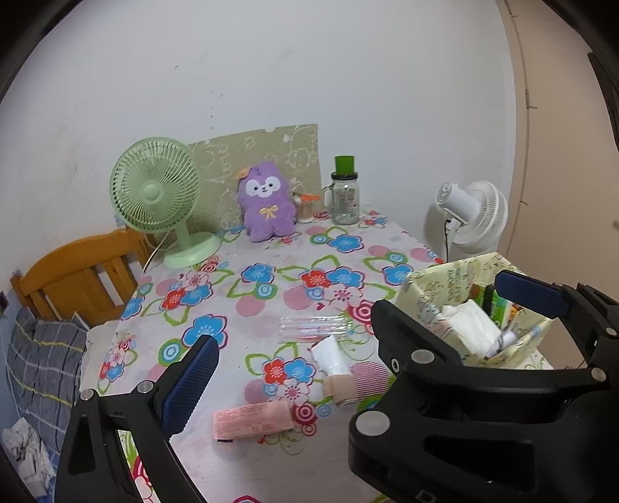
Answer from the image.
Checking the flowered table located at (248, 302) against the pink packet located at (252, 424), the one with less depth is the pink packet.
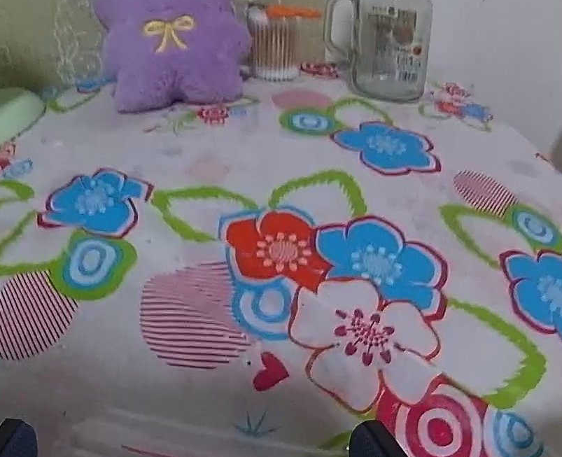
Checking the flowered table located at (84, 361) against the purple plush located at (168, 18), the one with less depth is the flowered table.
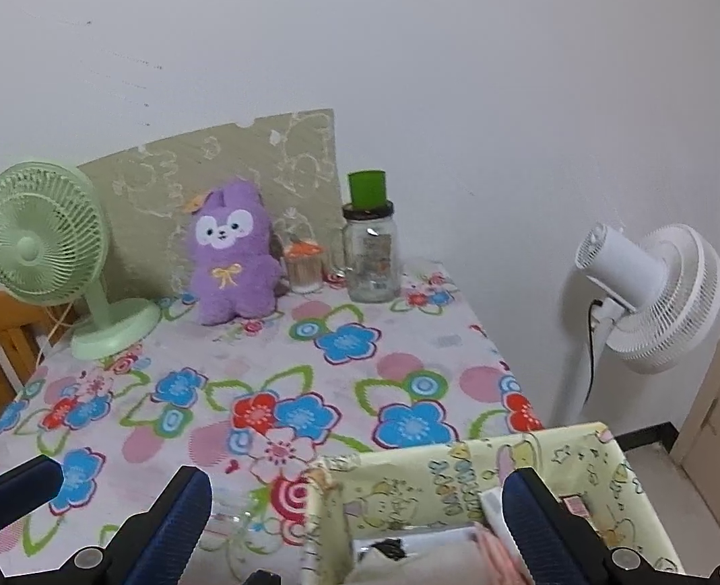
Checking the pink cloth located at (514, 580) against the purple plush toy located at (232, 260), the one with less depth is the pink cloth.
